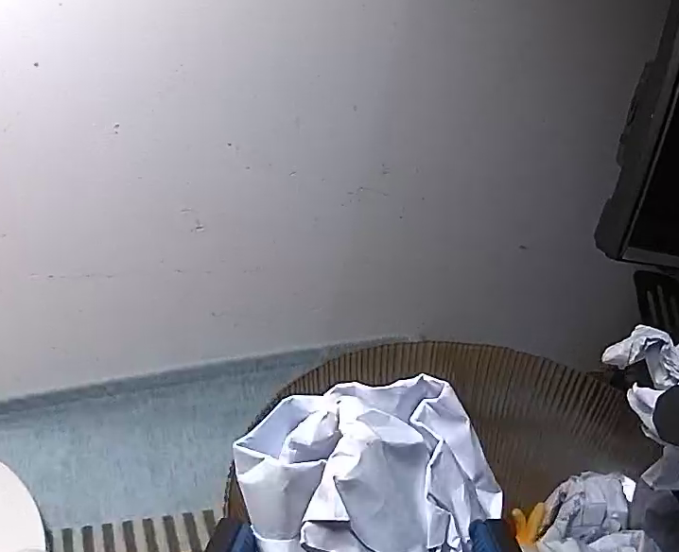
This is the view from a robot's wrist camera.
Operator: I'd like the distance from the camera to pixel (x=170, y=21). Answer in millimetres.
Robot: 243
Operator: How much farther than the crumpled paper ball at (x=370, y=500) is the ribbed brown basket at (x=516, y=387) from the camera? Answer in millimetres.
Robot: 231
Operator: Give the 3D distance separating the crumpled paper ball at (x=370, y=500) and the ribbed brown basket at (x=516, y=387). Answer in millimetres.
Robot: 252
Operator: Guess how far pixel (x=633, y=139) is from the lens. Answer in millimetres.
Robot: 260
